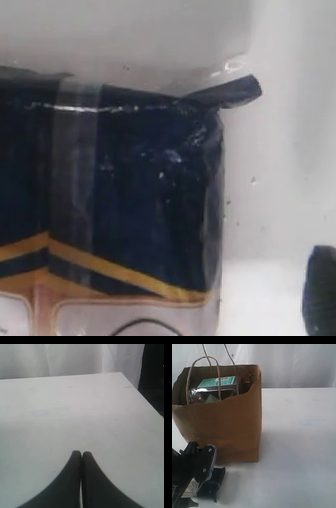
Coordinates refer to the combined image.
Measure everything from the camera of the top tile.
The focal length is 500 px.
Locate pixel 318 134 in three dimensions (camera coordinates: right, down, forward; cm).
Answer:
(3.8, -0.9, 13.5)

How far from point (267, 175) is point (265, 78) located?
0.084 ft

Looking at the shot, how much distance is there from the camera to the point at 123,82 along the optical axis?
0.136 m

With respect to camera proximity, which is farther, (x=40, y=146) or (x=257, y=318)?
(x=257, y=318)

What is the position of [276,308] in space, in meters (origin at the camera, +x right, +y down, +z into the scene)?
(0.029, 0.038, 0.142)

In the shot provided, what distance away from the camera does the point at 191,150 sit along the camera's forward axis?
0.374ft

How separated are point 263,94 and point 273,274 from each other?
4.8 centimetres

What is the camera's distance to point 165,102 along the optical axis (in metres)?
0.113

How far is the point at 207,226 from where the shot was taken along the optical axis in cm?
12.0

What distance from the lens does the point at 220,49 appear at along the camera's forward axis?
5.25 inches

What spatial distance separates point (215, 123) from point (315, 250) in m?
0.036

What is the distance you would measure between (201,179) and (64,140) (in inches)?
1.27

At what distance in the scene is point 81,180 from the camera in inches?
4.29

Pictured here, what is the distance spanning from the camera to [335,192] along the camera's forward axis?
0.136 meters

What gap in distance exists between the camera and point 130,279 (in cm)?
11.4

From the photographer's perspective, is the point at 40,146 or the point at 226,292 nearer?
the point at 40,146

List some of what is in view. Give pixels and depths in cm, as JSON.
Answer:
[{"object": "packet", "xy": [61, 183], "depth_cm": 10.9}]
